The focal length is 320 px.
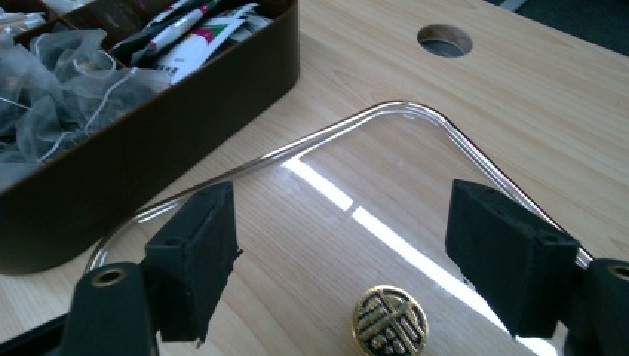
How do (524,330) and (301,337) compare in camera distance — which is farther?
(301,337)

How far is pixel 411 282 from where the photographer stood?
0.585 feet

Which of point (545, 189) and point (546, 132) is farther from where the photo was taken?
point (546, 132)

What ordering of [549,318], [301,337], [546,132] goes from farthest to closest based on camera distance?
[546,132] > [301,337] > [549,318]

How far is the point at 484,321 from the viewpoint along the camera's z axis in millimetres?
168

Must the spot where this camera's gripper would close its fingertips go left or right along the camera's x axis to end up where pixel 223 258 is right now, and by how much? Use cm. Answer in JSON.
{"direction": "left", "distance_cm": 3.2}

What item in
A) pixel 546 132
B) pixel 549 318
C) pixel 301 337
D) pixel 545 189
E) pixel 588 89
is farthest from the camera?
pixel 588 89

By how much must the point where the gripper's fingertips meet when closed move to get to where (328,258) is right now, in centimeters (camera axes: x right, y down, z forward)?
(0.0, 4.0, 7.3)

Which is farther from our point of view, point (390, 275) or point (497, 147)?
point (497, 147)

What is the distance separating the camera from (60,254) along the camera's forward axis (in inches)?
6.87

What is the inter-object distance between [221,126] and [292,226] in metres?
0.08

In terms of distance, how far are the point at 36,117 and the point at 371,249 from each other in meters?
0.19

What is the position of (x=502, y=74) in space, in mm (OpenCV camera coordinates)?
(158, -87, 269)

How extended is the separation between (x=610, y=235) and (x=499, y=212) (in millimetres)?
182

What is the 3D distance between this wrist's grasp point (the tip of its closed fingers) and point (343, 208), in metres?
0.09

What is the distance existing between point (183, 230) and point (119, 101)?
0.470 ft

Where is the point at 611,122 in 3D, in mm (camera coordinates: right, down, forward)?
(226, -42, 242)

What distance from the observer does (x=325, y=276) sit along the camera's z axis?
0.589 feet

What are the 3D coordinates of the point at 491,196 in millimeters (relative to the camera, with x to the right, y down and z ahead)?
(47, 5, 85)

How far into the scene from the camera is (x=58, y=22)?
0.712 feet

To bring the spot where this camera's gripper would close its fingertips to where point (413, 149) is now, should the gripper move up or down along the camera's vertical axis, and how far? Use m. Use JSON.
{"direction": "up", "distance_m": 0.027}

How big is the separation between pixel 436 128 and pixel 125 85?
0.20 metres

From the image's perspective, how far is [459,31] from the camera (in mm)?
302

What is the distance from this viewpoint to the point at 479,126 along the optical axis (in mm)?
239

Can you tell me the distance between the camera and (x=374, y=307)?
143 millimetres

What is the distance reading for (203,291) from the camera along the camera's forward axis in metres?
0.07

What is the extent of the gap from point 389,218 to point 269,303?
8.6cm
